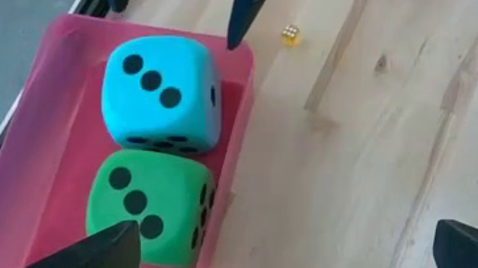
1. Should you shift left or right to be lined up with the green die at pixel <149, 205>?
The green die at pixel <149, 205>? left.
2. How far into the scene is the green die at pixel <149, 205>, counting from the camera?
It's 0.300 meters away.
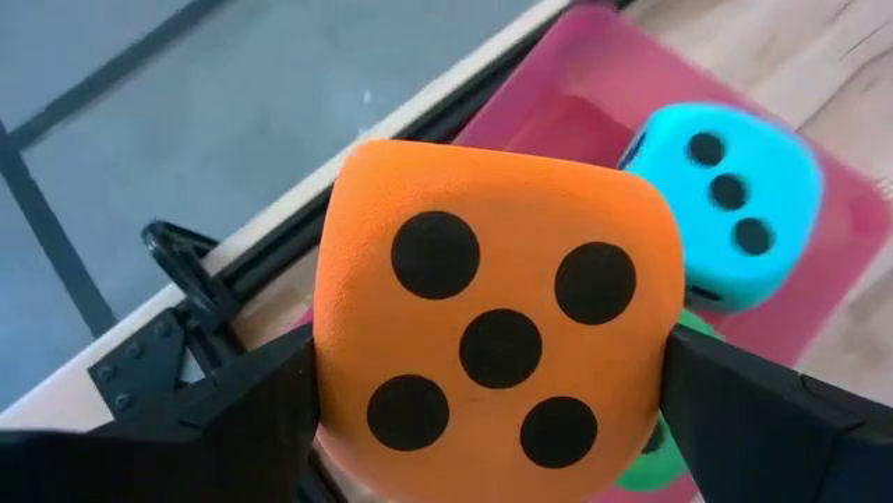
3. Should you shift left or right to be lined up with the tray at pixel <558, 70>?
The tray at pixel <558, 70>? right.
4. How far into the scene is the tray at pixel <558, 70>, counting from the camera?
It's 0.282 meters away.
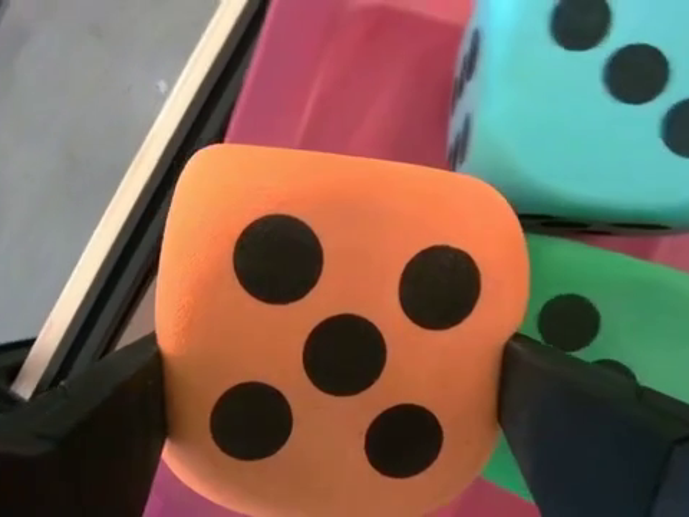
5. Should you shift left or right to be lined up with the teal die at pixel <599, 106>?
The teal die at pixel <599, 106>? right.
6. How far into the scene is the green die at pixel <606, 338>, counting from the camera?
It's 0.131 meters away.
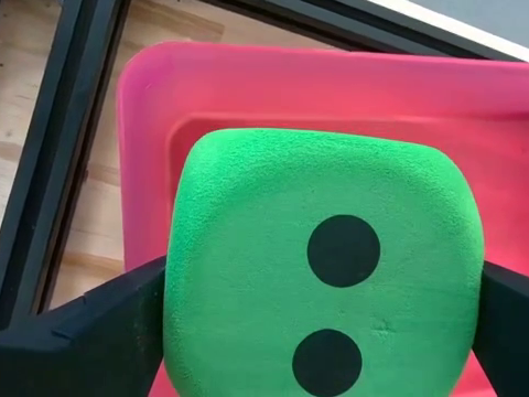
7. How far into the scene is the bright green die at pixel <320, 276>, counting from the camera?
It's 0.082 meters away.
